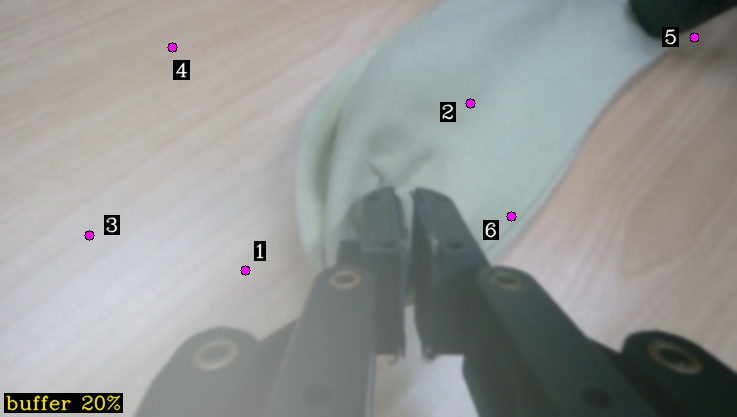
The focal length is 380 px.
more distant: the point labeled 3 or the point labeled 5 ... the point labeled 5
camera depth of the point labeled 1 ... 10.6 cm
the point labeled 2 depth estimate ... 11.7 cm
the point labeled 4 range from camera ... 12.7 cm
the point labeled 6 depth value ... 10.9 cm
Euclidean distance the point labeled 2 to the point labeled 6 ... 3.7 cm
